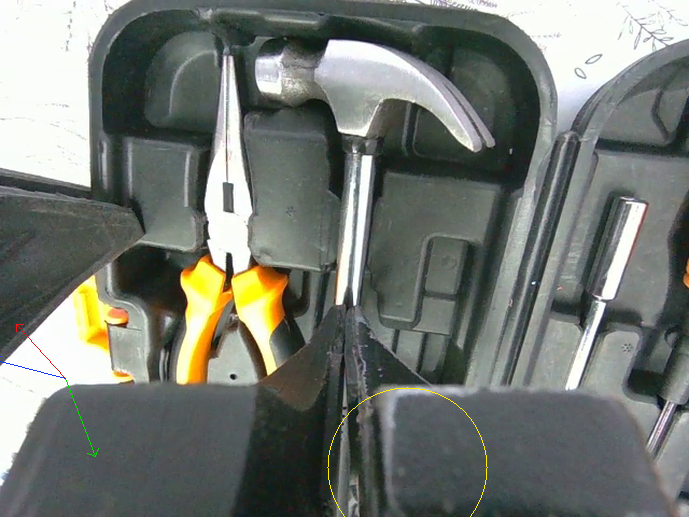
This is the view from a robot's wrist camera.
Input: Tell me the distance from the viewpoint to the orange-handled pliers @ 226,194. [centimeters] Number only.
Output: 14.8
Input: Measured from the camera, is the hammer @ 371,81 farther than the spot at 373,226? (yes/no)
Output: No.
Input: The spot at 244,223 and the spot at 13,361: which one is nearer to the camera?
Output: spot at 244,223
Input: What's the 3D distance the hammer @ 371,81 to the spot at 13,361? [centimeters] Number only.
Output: 23.5
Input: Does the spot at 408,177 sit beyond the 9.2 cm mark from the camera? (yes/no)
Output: Yes.
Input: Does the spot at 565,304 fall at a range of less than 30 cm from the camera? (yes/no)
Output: Yes.
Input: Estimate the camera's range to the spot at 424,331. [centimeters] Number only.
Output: 15.3
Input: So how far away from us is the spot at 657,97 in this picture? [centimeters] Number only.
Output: 13.4
